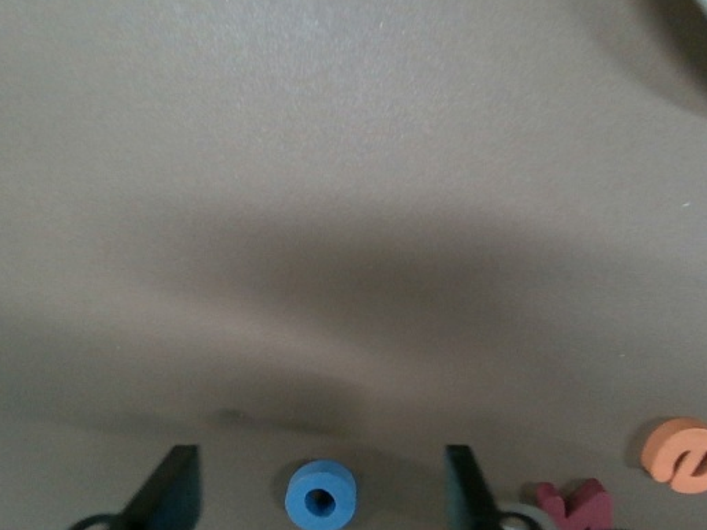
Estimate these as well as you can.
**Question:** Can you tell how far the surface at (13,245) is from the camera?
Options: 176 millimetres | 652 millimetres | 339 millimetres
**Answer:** 176 millimetres

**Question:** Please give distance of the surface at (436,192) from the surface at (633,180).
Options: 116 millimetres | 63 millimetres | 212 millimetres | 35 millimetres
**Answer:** 63 millimetres

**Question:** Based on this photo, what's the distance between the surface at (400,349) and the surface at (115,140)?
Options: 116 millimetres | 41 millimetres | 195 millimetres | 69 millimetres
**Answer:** 116 millimetres

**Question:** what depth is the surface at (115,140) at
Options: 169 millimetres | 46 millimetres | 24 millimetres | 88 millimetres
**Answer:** 169 millimetres

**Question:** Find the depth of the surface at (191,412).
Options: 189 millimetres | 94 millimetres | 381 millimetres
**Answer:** 189 millimetres

